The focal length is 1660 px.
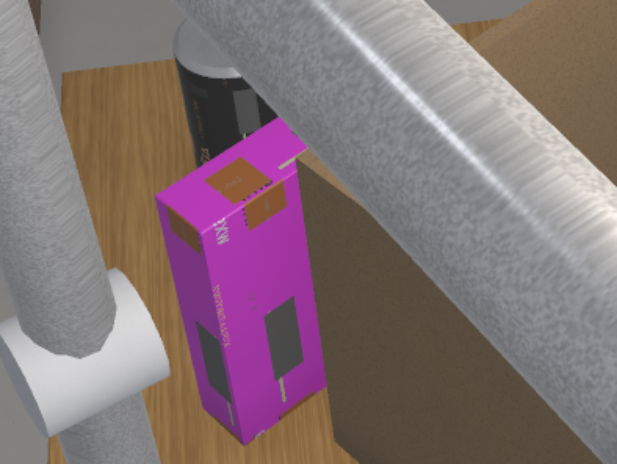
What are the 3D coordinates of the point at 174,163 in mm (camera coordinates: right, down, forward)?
(-89, -45, 1103)

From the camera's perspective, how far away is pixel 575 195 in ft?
1.158

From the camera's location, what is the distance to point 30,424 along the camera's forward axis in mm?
1874

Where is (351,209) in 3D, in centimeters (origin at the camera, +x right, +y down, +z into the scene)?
(2.0, -1.0, 75.7)

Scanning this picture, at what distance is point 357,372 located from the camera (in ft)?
2.798

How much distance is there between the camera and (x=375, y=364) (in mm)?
831

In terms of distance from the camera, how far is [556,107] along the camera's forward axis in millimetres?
888

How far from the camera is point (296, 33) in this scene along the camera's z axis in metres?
0.381

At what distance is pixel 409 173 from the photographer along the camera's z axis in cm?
36.5

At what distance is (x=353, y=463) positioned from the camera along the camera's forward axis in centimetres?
92.0

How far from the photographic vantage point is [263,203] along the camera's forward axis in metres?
0.831

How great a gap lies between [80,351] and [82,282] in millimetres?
38

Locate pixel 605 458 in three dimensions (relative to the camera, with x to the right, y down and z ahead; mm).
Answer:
(62, 48, 348)
